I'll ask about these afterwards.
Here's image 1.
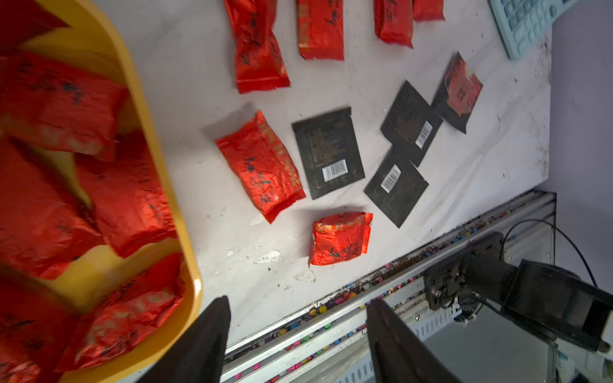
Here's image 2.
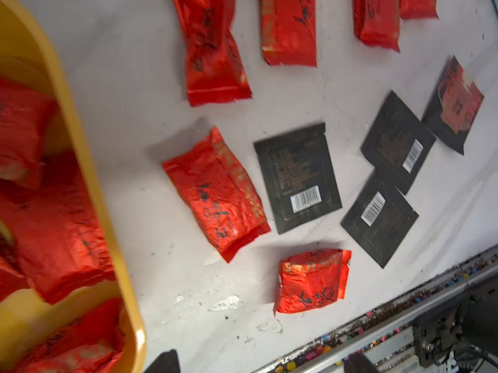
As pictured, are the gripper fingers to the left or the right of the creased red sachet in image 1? right
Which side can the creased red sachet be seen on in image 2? left
